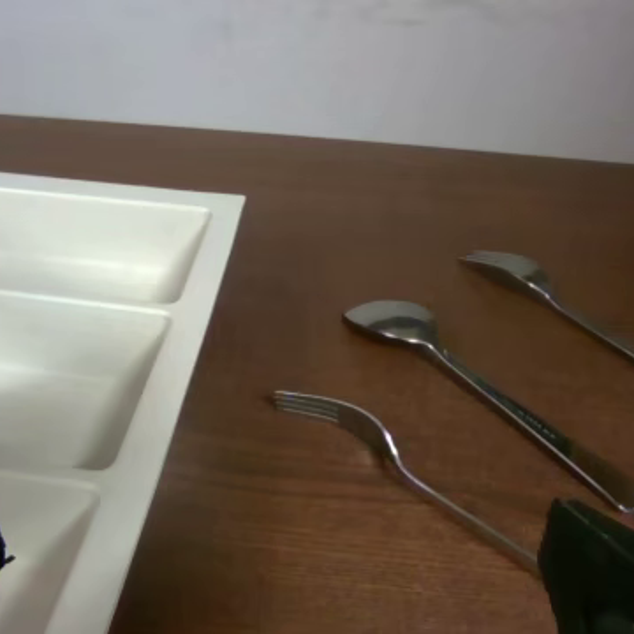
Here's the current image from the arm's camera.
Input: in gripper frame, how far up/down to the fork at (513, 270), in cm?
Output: 6.6 centimeters down
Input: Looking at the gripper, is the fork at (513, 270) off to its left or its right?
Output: right
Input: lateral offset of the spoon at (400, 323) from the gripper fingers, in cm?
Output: 8.2 centimeters to the right
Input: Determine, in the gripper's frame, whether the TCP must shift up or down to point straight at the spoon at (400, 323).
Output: down
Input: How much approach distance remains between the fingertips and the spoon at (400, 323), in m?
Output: 0.246 meters
